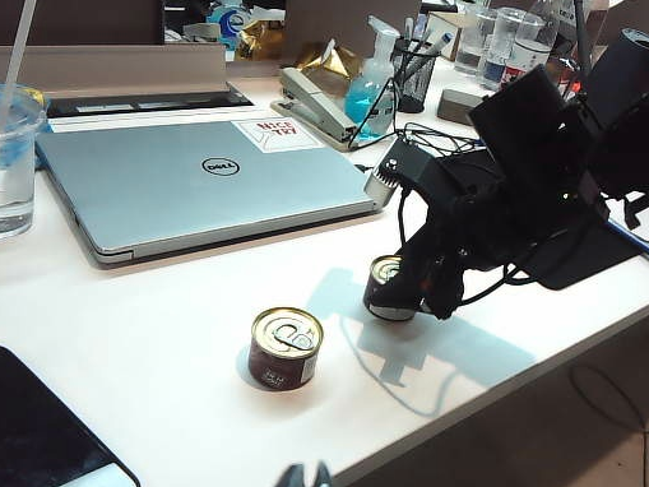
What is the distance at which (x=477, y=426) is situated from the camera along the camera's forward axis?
1.459 m

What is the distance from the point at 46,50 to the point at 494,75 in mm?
746

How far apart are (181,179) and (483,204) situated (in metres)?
0.334

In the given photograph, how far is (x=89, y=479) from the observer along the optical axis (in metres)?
0.348

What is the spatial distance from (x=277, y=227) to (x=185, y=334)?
17.1 cm

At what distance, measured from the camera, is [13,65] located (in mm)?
514

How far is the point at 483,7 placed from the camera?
112.7 centimetres

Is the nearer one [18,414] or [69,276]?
[18,414]

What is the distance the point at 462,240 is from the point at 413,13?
77.8cm

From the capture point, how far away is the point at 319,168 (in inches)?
27.44

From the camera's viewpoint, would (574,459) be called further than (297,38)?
Yes

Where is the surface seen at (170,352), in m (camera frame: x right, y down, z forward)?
(-0.117, 0.084, 0.451)

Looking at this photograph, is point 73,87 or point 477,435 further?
point 477,435

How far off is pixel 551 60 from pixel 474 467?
2.987 feet

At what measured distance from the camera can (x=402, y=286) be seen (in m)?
0.484

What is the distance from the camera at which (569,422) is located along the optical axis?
1.492 m

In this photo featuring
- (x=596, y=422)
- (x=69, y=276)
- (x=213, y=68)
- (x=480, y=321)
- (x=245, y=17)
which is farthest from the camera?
(x=596, y=422)

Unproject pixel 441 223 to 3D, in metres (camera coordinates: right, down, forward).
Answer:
(0.091, -0.015, 0.444)

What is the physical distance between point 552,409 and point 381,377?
1.262 metres

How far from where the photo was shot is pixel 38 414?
1.238 feet

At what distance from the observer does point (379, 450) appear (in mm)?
408

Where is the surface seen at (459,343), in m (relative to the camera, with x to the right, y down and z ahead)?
(0.122, 0.091, 0.514)

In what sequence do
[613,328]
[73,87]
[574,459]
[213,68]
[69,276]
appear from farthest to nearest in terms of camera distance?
[574,459]
[213,68]
[73,87]
[613,328]
[69,276]
